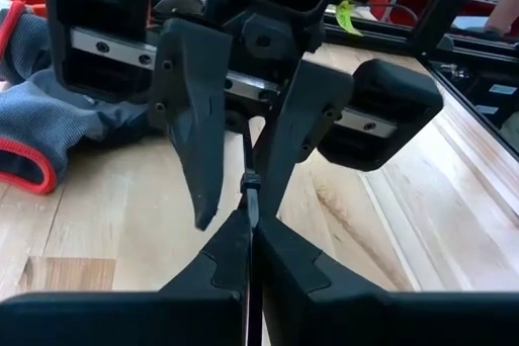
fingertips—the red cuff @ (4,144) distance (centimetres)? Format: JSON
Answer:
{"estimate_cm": 16}
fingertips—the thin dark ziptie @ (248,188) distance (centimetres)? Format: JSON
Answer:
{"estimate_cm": 2}
